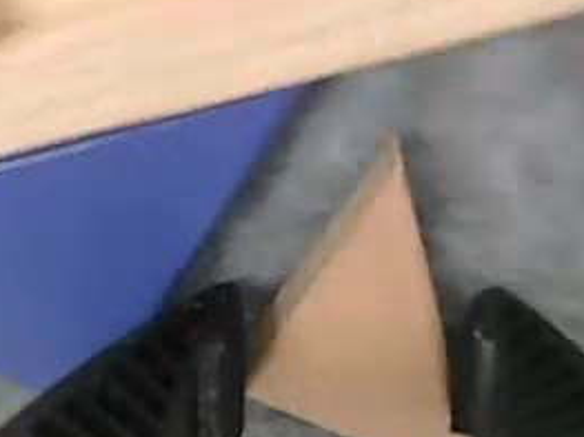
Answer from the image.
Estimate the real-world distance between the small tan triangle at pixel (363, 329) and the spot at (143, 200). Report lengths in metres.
0.030 metres
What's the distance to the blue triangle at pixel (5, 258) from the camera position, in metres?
0.113 metres
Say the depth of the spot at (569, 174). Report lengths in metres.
0.123 metres
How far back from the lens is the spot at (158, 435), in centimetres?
10.2 centimetres
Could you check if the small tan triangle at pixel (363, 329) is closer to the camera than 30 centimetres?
yes
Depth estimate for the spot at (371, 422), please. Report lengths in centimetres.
12.6 centimetres
